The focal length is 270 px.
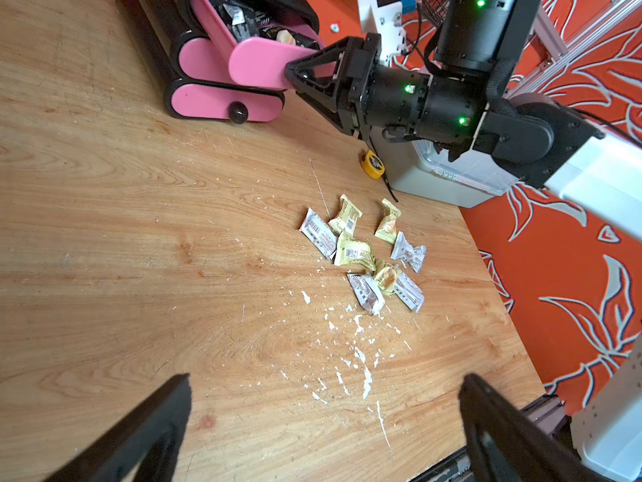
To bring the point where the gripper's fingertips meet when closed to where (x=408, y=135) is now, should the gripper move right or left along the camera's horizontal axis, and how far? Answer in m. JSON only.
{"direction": "right", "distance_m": 0.095}

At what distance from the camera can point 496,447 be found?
3.11 inches

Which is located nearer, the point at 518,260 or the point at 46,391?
the point at 46,391

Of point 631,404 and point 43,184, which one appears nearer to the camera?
point 43,184

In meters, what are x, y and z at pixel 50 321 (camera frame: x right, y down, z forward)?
(-0.225, 0.063, 0.227)

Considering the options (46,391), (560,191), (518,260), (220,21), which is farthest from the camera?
(518,260)

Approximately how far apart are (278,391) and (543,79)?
0.962 m

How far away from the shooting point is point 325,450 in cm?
30.7

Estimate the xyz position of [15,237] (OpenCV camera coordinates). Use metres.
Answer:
(-0.268, -0.003, 0.237)

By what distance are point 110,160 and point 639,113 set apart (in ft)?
3.277

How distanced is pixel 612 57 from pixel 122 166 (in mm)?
1024

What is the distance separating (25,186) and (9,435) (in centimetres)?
19.8

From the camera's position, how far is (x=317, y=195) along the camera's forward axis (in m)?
0.490

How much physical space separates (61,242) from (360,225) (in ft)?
1.383

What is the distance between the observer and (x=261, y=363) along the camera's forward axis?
308mm

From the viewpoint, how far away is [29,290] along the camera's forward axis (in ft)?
0.747

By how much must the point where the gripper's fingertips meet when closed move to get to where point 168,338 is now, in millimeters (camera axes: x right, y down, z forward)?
(-151, 41, 172)

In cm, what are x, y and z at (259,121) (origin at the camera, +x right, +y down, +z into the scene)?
(-10.7, -19.7, 47.0)

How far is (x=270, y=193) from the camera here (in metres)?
0.429

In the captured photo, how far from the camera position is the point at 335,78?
28.1 centimetres

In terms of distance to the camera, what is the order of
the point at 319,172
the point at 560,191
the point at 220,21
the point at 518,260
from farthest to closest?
the point at 518,260 > the point at 319,172 > the point at 220,21 > the point at 560,191

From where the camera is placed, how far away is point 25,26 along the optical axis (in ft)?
1.057

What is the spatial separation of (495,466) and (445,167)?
1.956ft

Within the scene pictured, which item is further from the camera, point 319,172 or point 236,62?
point 319,172

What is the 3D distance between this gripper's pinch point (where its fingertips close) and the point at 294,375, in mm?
250

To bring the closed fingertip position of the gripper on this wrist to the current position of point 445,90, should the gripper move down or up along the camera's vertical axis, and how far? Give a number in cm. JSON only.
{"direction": "up", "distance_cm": 18.2}

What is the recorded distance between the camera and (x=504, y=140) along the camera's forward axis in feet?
0.797
